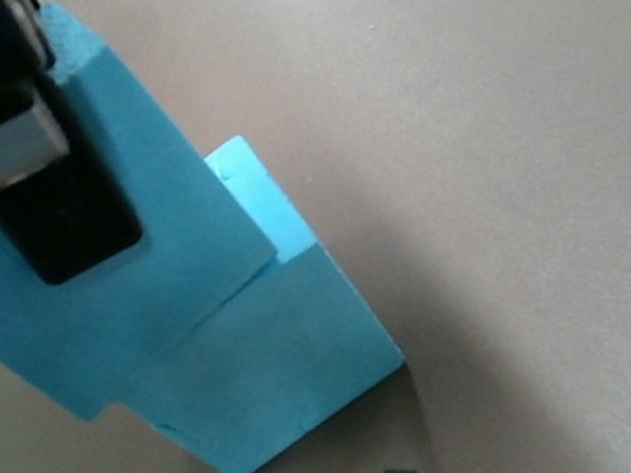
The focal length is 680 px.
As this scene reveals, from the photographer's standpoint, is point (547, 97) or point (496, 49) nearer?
point (547, 97)

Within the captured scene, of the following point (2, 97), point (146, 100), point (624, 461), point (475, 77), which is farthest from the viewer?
point (475, 77)

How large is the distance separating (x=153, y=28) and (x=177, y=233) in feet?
1.054

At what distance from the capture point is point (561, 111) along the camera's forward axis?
23.4 cm

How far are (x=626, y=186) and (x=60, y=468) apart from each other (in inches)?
8.07

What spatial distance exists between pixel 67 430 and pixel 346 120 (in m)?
0.162

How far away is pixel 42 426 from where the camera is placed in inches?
9.76

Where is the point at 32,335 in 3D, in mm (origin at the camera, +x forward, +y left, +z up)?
(130, 57, -20)

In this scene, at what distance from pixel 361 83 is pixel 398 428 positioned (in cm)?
15.5

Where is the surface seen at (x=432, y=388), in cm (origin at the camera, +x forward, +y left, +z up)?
(19.2, -3.2, -4.2)

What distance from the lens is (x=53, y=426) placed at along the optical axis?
24.5cm

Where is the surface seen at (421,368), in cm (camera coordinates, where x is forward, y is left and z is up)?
(19.7, -3.0, -3.8)

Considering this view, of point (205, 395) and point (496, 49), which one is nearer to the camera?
point (205, 395)

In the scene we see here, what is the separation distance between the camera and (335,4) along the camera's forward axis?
33.7 centimetres

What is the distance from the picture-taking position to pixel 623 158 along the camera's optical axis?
21.2cm

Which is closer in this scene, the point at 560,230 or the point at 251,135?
the point at 560,230

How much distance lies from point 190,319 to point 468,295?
0.303 ft

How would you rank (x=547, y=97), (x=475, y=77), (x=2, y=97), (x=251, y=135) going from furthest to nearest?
1. (x=251, y=135)
2. (x=475, y=77)
3. (x=547, y=97)
4. (x=2, y=97)

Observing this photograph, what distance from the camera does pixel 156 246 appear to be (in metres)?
0.133

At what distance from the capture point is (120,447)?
226 mm

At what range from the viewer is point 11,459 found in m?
0.244

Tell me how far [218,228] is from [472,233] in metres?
0.105

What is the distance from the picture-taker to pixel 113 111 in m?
0.114
